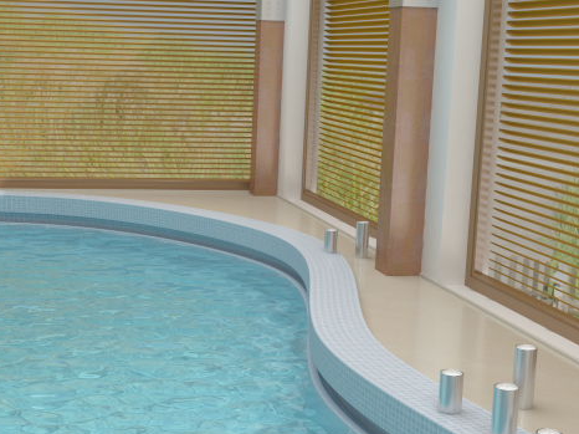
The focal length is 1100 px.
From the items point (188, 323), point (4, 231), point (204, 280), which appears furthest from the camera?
point (4, 231)

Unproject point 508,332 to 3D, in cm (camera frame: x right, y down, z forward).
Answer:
(146, 77, 754)

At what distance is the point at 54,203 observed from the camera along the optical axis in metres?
12.6

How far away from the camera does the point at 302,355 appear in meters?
7.67

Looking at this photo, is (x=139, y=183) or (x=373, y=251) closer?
(x=373, y=251)

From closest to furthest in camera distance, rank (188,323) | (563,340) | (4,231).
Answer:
(563,340) → (188,323) → (4,231)

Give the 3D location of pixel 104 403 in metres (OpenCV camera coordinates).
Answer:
(-1.08, 1.09, 6.38)

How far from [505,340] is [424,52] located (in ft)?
9.01

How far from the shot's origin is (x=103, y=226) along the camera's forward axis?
1255 centimetres

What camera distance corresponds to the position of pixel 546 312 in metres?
7.74

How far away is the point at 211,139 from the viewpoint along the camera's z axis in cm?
2026

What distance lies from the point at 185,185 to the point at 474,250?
20.1 feet

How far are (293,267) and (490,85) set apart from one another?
2.50m

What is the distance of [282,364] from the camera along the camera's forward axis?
7.39m

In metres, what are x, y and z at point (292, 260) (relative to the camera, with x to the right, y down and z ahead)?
(0.02, 0.40, 10.07)

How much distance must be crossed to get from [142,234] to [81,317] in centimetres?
392

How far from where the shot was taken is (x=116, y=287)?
9.49m

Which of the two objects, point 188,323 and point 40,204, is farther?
point 40,204

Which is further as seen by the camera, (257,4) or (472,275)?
(257,4)

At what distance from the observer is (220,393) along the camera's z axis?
6.70 m

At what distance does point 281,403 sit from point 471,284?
2818 millimetres

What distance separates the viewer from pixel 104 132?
21.3 meters

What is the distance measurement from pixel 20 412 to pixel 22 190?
25.6 ft
